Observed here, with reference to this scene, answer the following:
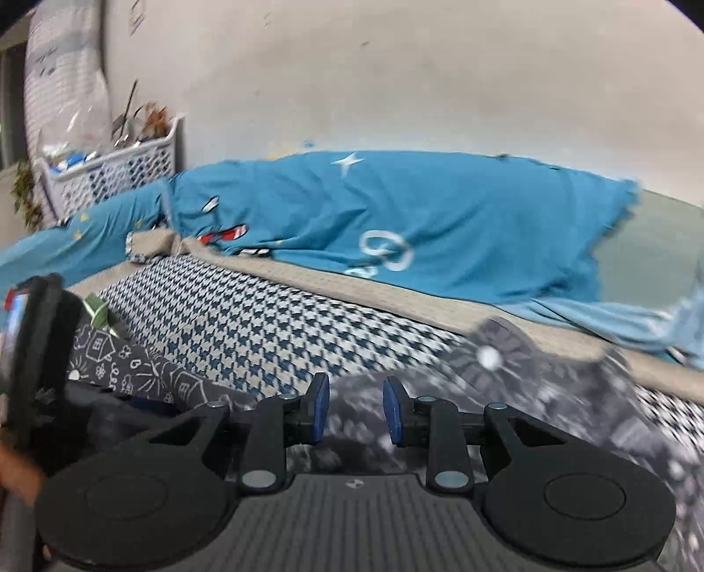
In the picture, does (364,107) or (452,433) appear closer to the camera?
(452,433)

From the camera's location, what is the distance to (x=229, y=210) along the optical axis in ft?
1.880

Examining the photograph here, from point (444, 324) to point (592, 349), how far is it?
6.29 inches

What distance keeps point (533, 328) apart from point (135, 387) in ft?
1.395

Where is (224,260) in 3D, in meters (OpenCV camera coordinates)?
(-0.231, -0.078, 0.554)

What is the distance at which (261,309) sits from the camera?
16.36 inches

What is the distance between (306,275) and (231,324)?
0.124 m

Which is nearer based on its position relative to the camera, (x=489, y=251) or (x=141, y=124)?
(x=489, y=251)

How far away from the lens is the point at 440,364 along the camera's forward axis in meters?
0.254

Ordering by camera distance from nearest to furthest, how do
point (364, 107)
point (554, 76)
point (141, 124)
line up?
1. point (554, 76)
2. point (364, 107)
3. point (141, 124)

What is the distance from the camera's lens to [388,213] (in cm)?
38.5

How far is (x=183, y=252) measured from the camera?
25.67 inches

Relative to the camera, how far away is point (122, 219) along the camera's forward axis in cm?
58.6

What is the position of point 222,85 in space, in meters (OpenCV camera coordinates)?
(-0.297, -0.498, 0.583)

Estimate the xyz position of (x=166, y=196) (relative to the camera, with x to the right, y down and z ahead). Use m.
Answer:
(-0.442, -0.254, 0.655)

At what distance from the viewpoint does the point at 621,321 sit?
23.7cm

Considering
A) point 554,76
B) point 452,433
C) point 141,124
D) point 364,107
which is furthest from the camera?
point 141,124

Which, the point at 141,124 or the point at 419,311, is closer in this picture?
the point at 419,311

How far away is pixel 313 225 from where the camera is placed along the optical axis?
17.52 inches

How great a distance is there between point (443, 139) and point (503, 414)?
40.6 centimetres

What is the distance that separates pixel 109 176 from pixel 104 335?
0.555 meters

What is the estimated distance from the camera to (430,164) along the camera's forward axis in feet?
1.158

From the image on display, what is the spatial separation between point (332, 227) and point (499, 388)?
11.81 inches
